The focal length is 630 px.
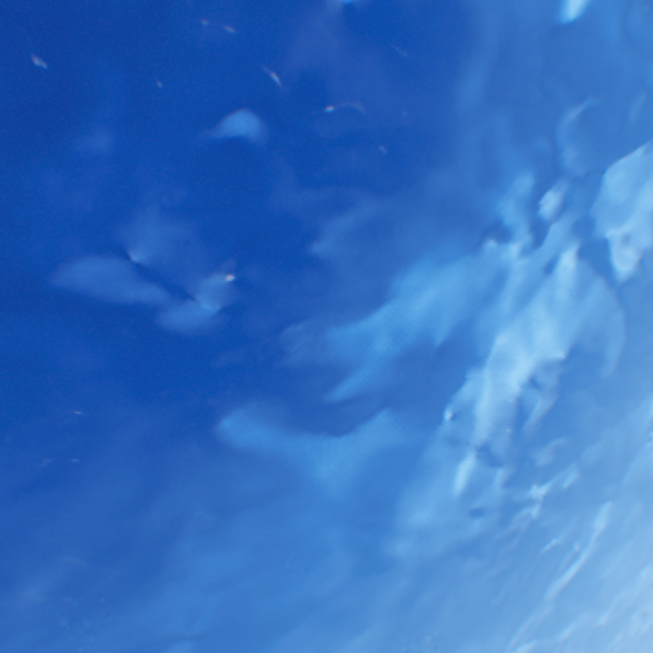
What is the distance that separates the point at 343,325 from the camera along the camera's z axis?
10727mm

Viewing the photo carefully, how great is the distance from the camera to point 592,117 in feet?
40.0

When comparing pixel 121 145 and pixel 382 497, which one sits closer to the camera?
pixel 121 145

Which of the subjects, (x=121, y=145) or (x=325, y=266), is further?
(x=325, y=266)

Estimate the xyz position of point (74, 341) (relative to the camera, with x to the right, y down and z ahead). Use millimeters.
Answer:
(-3236, 233, 8227)

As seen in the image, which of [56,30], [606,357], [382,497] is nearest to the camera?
[56,30]

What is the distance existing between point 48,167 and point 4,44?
47.8 inches

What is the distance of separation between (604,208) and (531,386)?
422 centimetres

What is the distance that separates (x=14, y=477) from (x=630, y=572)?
987 inches

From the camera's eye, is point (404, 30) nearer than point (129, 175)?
No

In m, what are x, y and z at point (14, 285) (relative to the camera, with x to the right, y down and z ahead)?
(-3.65, -0.43, 7.58)

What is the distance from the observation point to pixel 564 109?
1168cm

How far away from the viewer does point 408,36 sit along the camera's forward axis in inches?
366

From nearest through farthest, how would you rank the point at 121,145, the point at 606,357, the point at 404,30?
the point at 121,145 < the point at 404,30 < the point at 606,357

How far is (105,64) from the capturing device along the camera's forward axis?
7.28 m

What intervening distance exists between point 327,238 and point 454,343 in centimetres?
408

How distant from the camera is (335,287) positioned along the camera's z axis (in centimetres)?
1031

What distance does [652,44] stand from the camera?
1230cm

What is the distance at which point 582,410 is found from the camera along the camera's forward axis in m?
16.8

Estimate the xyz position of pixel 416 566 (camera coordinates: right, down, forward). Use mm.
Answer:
(2278, 6087, 15320)

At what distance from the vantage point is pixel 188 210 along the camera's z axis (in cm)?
844

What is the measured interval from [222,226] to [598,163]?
8.12 metres

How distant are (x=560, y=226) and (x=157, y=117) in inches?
335
